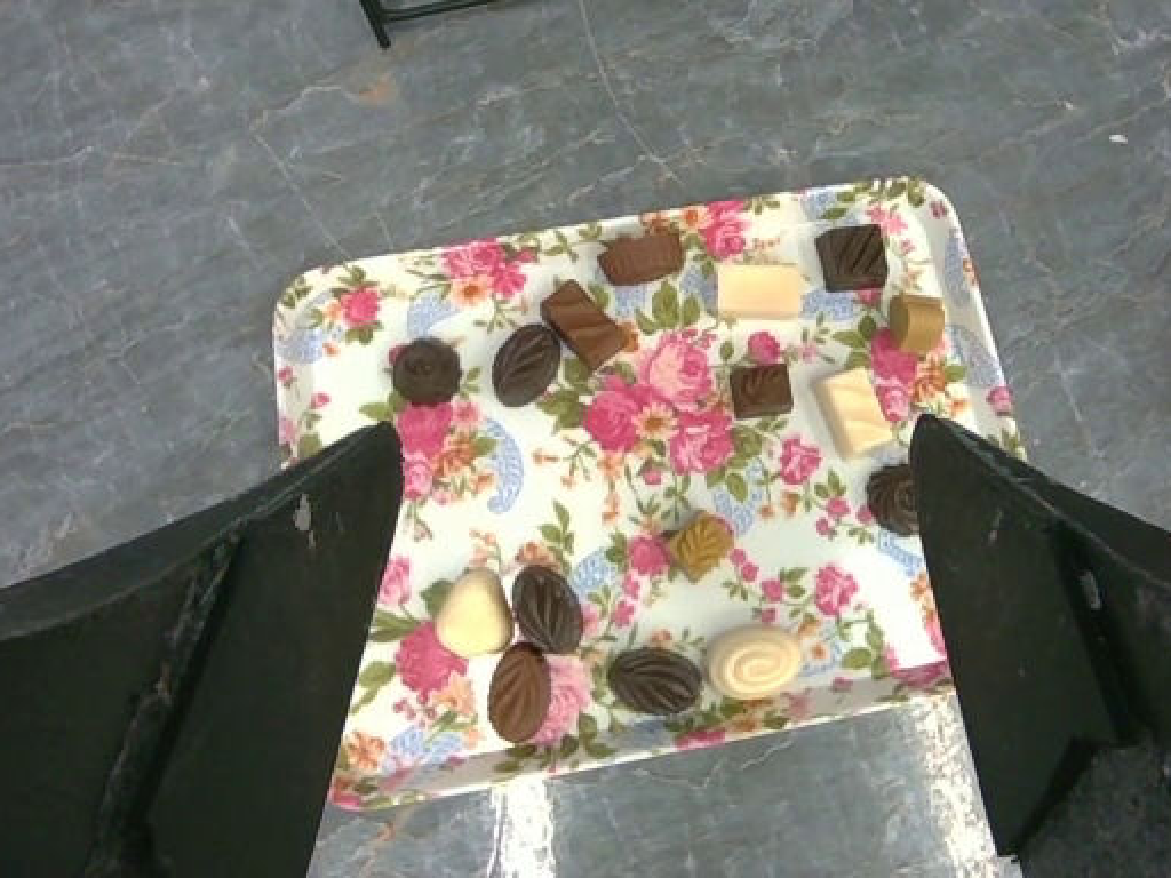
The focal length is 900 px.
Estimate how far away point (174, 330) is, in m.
0.385
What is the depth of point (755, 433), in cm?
37.6
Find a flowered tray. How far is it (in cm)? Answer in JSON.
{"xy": [305, 371], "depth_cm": 37.5}
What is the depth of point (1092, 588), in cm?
8.9
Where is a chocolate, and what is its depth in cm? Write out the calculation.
Position in the image: (588, 328)
Edges: (554, 293), (612, 357)
Apparent size = sqrt((612 - 554)**2 + (357 - 293)**2) = 86 px
Actual size ~ 3.6 cm
Distance from the camera = focal length * actual size / apparent size = 900 * 3.6 / 86 = 37.7 cm
